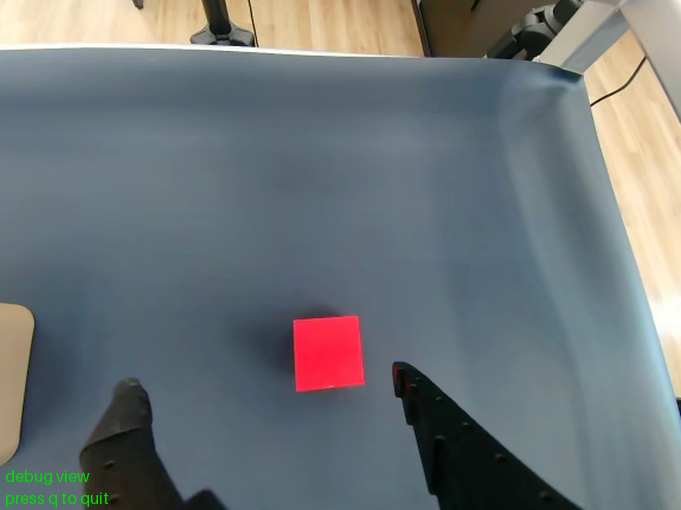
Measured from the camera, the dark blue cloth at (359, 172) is twenty-three centimetres away.
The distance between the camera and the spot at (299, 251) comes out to twenty-one centimetres.
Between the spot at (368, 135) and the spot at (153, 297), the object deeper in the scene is the spot at (368, 135).
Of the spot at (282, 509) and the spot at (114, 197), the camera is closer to the spot at (282, 509).
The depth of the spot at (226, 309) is twenty centimetres.
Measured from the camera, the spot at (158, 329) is nineteen centimetres away.
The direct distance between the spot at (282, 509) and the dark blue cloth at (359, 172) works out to twenty-three centimetres.
